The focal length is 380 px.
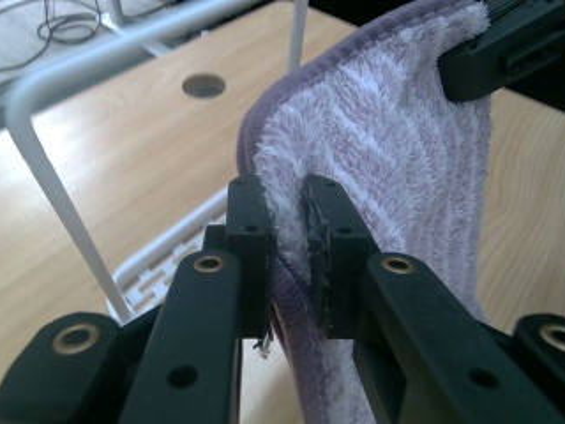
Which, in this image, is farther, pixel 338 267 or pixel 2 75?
pixel 2 75

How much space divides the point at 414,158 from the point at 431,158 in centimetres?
1.2

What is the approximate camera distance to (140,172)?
33.9 centimetres

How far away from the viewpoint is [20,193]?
0.312 metres

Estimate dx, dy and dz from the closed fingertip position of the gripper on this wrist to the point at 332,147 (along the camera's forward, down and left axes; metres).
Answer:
(0.016, -0.023, -0.014)

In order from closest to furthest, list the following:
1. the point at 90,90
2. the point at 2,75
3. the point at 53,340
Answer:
the point at 53,340, the point at 90,90, the point at 2,75

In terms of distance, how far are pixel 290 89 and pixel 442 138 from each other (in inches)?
3.12

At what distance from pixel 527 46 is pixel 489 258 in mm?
218

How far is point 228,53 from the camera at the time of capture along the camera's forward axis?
47.8cm

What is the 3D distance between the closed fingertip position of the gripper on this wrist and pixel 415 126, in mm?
73

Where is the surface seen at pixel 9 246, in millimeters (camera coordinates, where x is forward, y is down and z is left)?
(280, 27, 210)

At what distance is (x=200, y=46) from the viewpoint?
0.483 m

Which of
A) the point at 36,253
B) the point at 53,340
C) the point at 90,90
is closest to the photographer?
the point at 53,340

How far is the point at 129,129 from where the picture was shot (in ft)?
1.227

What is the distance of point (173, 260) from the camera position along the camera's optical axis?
0.286m

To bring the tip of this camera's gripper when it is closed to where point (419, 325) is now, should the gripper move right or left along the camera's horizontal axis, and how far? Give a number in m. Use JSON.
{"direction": "right", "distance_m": 0.019}

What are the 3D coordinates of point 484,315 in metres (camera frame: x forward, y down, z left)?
(0.283, 0.074, -0.144)

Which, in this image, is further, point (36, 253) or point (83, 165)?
point (83, 165)

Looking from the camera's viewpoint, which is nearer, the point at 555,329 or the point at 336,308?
the point at 555,329

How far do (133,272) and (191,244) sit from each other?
4.8 centimetres

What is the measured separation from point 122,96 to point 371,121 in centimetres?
35.2

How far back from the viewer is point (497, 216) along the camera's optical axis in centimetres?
34.3

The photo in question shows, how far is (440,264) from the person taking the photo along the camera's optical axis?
18.4cm

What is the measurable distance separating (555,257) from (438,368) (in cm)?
33.5

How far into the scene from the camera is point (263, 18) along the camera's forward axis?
0.544 meters

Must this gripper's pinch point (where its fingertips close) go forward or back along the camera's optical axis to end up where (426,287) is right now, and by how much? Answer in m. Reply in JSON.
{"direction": "back", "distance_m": 0.041}

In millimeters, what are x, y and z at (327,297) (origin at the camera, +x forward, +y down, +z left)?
(87, 19, -10)
